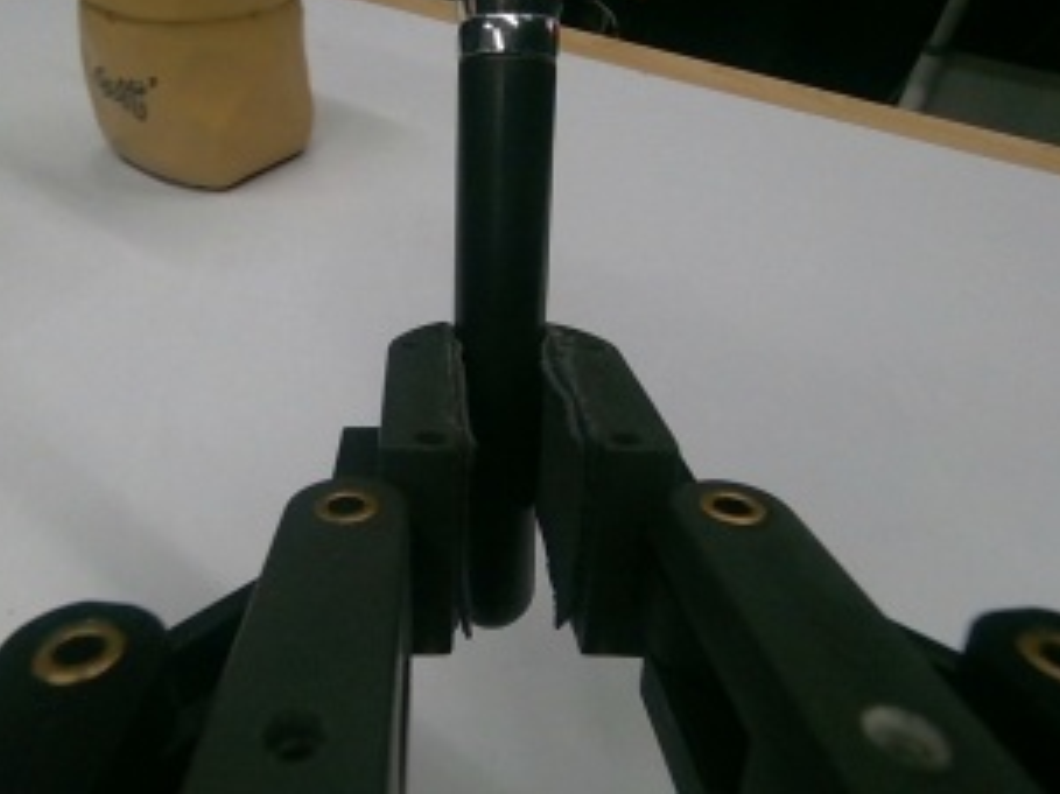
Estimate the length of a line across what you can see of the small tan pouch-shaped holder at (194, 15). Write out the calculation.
True size ≈ 7.6 cm
Opposite edges: (85, 71), (306, 71)
Apparent size = 306 - 85 = 221 px
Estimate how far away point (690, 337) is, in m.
0.213
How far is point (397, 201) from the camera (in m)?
0.270
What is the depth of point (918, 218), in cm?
26.6
